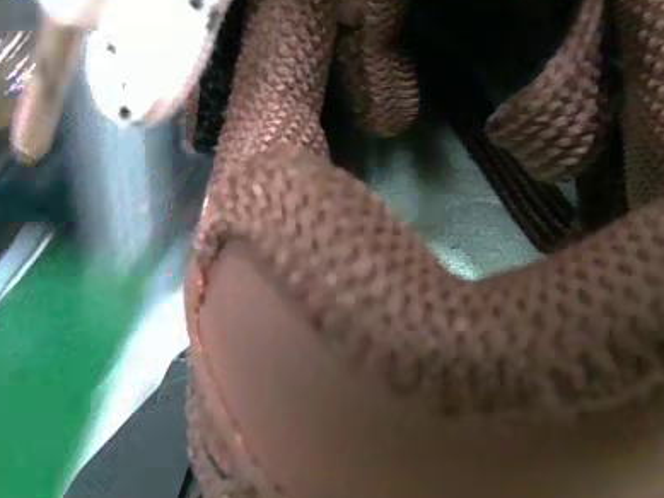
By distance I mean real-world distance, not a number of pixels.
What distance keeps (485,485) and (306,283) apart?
0.02 m

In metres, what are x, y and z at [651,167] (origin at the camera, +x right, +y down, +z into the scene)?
(0.030, -0.008, 0.062)

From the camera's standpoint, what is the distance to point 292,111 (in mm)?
68

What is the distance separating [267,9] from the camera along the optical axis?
0.07 meters

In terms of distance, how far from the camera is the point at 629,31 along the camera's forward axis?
0.212ft

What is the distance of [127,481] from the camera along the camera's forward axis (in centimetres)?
6.6

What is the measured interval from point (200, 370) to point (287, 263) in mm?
14

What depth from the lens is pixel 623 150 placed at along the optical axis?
0.07m

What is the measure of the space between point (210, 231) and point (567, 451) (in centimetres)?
3.4

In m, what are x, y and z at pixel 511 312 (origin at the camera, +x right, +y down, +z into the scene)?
(0.014, 0.005, 0.052)

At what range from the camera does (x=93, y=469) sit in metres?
0.07

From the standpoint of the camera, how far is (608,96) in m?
0.07

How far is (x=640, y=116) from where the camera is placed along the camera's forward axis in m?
0.06

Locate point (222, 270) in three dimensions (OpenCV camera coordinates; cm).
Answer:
(-0.9, 0.2, 5.7)

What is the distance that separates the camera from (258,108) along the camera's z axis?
0.07 meters

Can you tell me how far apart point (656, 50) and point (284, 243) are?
0.04m
